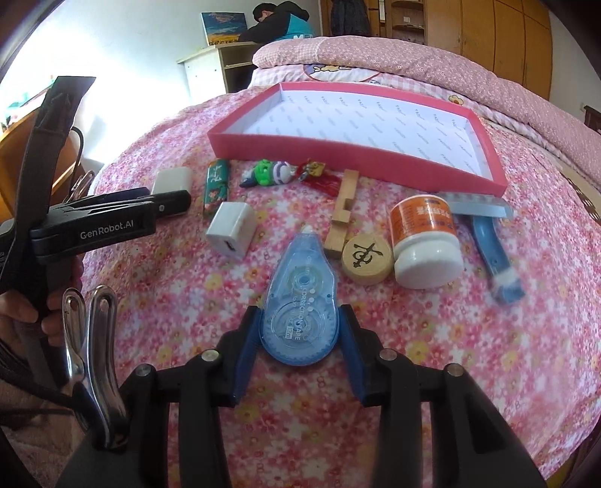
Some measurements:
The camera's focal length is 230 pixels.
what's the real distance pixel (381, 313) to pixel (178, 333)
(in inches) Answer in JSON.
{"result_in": 4.8}
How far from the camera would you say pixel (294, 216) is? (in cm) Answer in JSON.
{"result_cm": 16.5}
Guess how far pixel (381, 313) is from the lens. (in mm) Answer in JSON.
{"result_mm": 120}
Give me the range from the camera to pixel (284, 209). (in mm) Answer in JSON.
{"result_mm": 170}
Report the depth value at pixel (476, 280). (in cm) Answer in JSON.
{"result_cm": 12.1}
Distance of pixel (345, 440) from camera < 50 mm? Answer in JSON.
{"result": false}
